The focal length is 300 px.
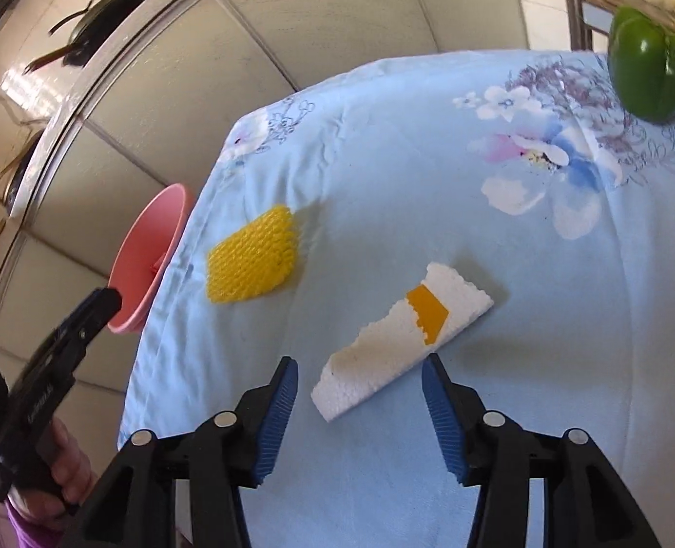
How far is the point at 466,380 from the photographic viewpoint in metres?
0.121

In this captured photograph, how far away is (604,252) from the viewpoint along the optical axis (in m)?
0.107

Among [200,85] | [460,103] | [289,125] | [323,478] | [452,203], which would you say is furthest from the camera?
[200,85]

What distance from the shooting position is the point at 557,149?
14.0cm

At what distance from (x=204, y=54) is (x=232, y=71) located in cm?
7.8

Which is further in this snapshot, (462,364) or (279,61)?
(279,61)

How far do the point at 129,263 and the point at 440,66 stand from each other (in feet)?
1.659

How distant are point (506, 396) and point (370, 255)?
0.107m

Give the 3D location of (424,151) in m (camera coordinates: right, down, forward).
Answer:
(0.058, -0.085, 0.188)

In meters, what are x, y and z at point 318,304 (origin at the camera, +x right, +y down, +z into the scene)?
(-0.011, 0.018, 0.178)

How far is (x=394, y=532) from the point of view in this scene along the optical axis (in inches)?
3.97

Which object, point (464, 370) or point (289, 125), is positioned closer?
point (464, 370)

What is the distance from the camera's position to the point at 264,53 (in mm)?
507

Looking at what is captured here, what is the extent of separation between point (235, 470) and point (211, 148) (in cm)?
72.8

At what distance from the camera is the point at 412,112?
8.28 inches

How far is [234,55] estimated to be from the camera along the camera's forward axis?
486mm

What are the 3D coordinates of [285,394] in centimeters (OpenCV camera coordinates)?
(-1.8, 4.2, 9.7)

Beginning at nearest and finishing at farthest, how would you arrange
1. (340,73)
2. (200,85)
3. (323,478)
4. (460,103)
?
(323,478) < (460,103) < (200,85) < (340,73)

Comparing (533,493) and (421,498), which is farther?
(421,498)

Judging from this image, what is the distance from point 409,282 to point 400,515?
120 mm

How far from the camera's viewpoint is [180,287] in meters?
0.259

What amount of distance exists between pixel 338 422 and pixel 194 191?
0.728 m

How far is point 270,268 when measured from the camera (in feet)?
0.610
